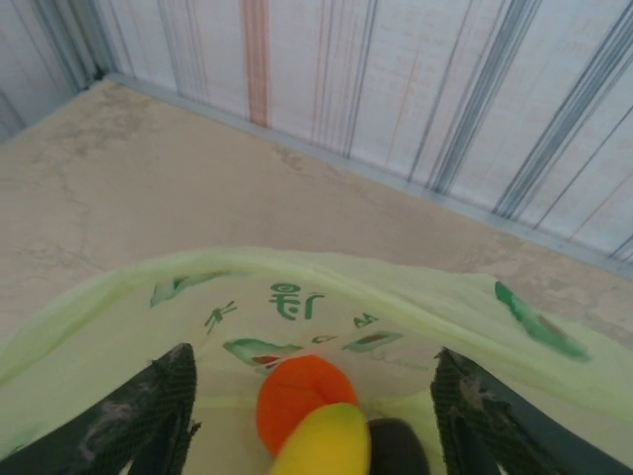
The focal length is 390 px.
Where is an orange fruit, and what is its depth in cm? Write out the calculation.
Location: (295, 391)
Opposite edges: (256, 422), (340, 372)
Size in pixels = sqrt((340 - 256)**2 + (422 - 372)**2) = 98 px
Real size ~ 6.8 cm
Depth = focal length * real size / size in pixels = 390 * 6.8 / 98 = 27.1 cm
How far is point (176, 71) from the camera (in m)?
0.561
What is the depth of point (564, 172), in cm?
40.9
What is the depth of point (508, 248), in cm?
42.7
